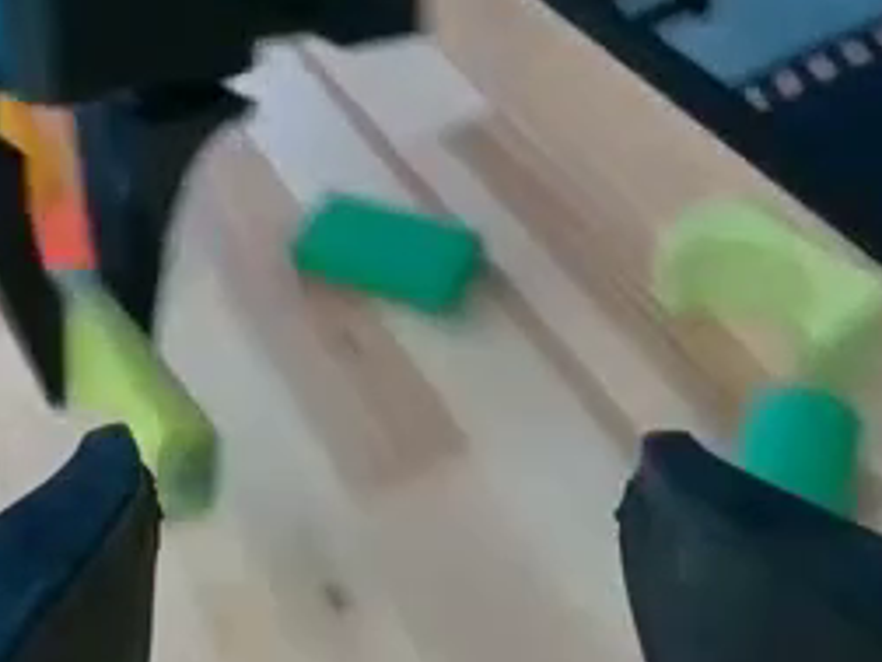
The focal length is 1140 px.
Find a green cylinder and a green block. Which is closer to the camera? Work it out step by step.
Green cylinder: pixel (803, 422), depth ≈ 28.2 cm
Green block: pixel (397, 253), depth ≈ 37.2 cm
Comparison: 28.2 < 37.2
Closer: green cylinder
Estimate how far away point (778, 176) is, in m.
0.382
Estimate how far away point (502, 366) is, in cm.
34.9
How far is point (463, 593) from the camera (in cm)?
29.8
